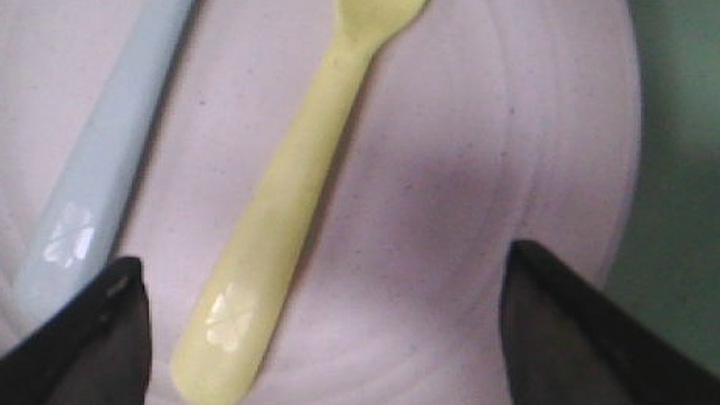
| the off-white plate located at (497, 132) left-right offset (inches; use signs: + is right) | +1.7 |
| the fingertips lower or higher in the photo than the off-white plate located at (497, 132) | lower |
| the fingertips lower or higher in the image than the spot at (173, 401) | higher |
